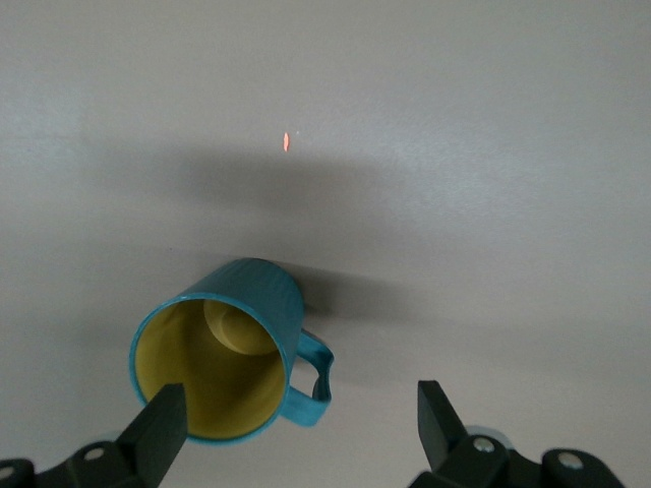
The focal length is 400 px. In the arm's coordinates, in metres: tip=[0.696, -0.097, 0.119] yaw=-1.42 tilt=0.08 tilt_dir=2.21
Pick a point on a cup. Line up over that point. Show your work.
Cup: at (227, 340)
Going straight down, the gripper lands at: (324, 299)
Gap right in the picture ≈ -0.074 m
Gap up in the picture ≈ -0.031 m
Picture right, in the arm's axes = (cos(yaw), sin(yaw)) = (cos(-1.42), sin(-1.42)) = (0.150, -0.989)
Picture up, in the arm's axes = (-sin(yaw), cos(yaw)) = (0.989, 0.150)
Move = gap right × picture right + gap up × picture up = -0.074 × (0.150, -0.989) + (-0.031) × (0.989, 0.150) = (-0.042, 0.069) m
New position = tip + move = (0.696, -0.097) + (-0.042, 0.069) = (0.654, -0.028) m
Length of the move = √((-0.042)² + 0.069²) = 0.081 m
Lined up to begin with (within 0.02 m)? 0.081 ≥ 0.02, so no
